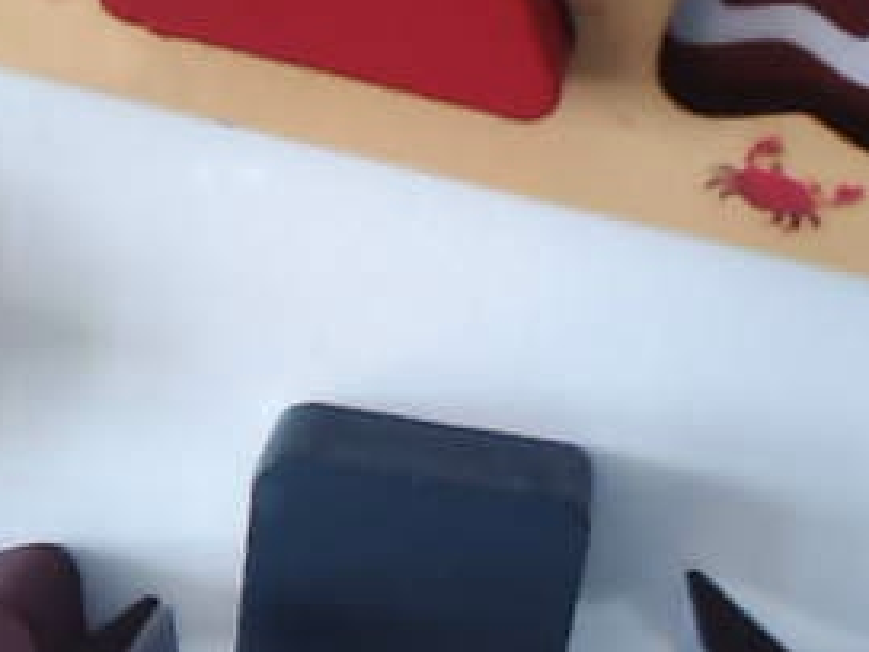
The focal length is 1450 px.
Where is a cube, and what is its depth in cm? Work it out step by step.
Pixel: (413, 548)
Edges: (247, 561), (569, 613)
Apparent span = √((569 − 247)² + (613 − 561)²) = 326 px
Physical span ≈ 3.1 cm
Depth = focal length × physical span / apparent span = 1450 × 3.1 / 326 = 13.8 cm
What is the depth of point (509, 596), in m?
0.136
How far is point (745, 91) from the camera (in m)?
0.119
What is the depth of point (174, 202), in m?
0.134
